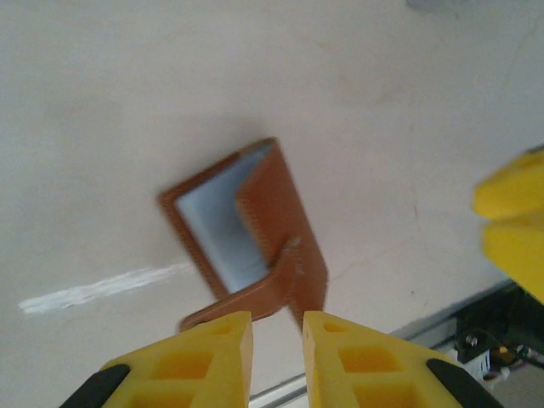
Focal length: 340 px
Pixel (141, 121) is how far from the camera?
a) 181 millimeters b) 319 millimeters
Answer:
a)
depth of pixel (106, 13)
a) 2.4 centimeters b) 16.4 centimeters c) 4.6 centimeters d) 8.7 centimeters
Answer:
b)
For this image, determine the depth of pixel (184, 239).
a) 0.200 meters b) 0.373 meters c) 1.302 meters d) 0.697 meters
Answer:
a)
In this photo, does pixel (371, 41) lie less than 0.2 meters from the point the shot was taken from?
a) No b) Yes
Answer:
a)
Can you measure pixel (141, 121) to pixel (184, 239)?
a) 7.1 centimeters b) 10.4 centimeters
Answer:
a)
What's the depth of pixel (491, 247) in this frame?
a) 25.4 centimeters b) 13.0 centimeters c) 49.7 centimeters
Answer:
b)
